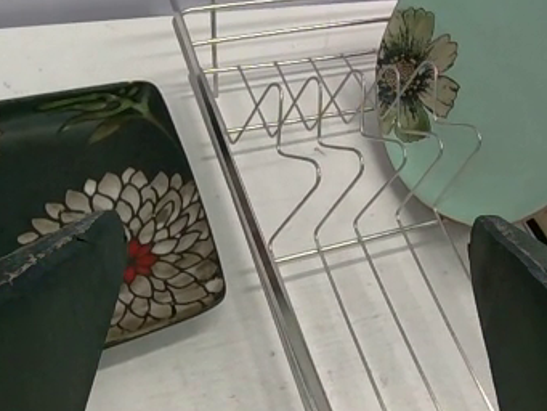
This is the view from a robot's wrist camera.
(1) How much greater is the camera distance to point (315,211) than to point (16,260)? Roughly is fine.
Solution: 342 millimetres
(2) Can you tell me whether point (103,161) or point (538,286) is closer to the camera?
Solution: point (538,286)
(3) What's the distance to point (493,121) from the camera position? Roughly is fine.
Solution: 397 millimetres
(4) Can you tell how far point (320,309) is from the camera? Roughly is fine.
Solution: 411 millimetres
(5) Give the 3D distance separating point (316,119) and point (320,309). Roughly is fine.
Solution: 162 millimetres
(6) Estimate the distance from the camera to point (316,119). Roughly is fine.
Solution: 500 millimetres
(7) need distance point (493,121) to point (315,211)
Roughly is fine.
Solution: 138 millimetres
